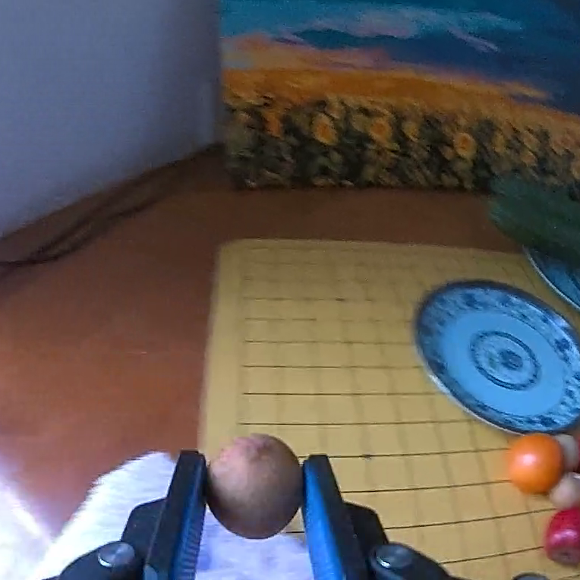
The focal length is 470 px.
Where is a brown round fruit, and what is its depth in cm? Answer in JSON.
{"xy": [253, 498], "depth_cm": 10.6}
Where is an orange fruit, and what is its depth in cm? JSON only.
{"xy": [535, 457], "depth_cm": 21.4}
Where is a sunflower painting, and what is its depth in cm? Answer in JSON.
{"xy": [405, 36], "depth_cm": 40.3}
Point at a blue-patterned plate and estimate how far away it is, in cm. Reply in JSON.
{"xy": [493, 347], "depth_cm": 30.4}
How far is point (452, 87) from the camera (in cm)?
43.2
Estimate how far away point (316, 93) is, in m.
0.431
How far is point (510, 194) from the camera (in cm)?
39.4
